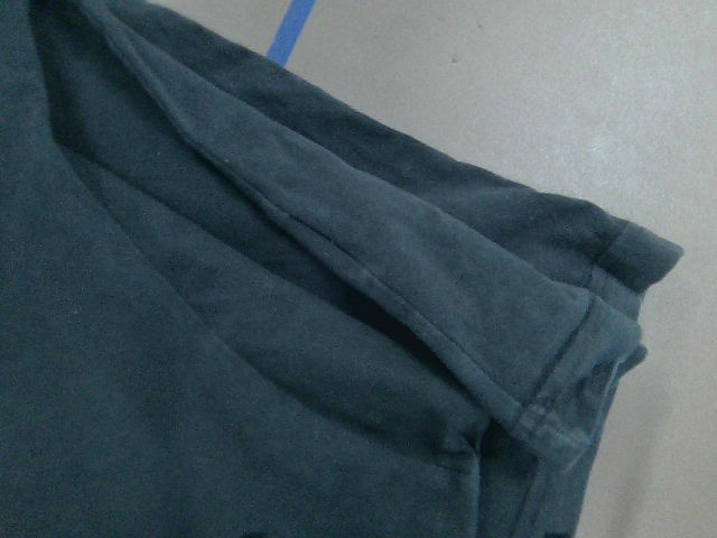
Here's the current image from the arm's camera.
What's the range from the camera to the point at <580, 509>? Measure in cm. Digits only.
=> 19.1
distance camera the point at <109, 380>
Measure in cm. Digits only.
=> 19.1
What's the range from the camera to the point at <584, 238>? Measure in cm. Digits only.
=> 20.8
